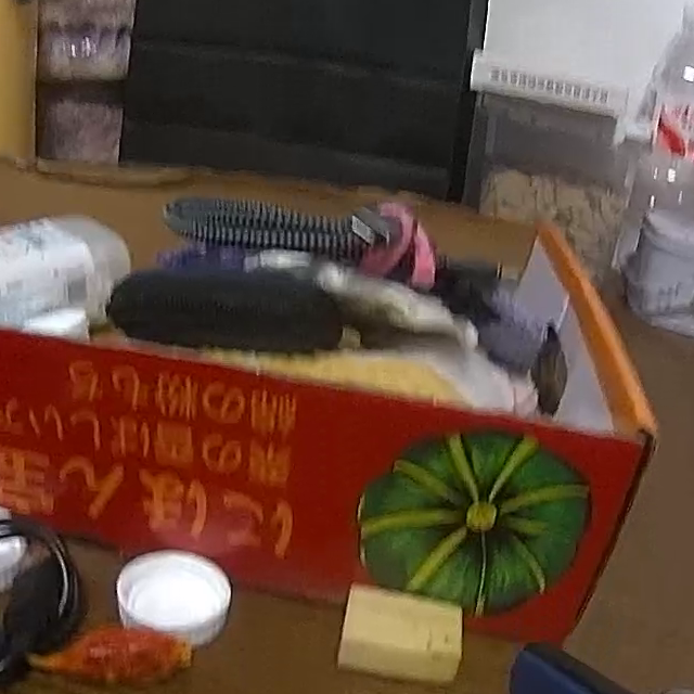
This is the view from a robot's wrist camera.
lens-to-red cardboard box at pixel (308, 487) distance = 20.4cm
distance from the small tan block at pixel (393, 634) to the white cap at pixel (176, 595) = 5.7cm
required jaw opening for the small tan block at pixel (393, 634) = 3.1cm
